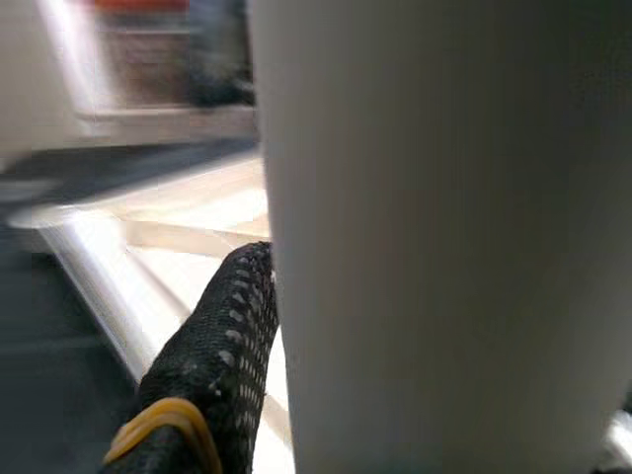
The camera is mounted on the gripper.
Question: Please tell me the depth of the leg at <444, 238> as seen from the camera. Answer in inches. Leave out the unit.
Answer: 2.0

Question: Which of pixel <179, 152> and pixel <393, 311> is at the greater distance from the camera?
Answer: pixel <179, 152>

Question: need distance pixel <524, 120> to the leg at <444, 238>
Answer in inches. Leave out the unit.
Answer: 0.6

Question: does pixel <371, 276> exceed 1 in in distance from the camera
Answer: yes

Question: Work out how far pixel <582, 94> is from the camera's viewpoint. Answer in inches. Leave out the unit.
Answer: 1.7

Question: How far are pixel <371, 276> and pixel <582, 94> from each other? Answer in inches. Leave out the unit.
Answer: 1.3

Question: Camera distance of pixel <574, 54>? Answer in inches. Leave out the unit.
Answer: 1.7

